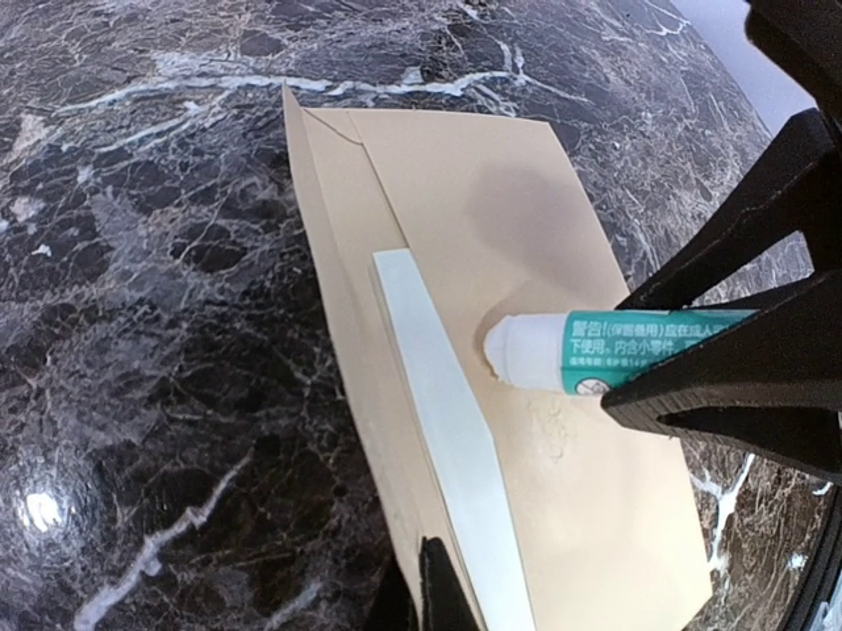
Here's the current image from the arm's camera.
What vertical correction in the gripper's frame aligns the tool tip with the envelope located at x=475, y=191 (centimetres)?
Up: 6.6 centimetres.
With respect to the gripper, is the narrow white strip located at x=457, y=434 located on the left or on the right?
Right.
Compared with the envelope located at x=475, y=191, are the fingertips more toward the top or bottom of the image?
Bottom.
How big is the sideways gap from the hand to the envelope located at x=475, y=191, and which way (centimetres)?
Right: 1.9 centimetres.
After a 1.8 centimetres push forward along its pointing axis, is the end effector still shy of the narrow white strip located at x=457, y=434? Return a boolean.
True
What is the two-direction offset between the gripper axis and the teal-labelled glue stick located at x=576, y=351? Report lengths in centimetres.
Right: 3.9 centimetres and up: 3.6 centimetres.
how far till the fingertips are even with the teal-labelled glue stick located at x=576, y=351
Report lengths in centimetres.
3.2 centimetres.
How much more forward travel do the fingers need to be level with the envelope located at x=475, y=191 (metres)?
0.091 metres.
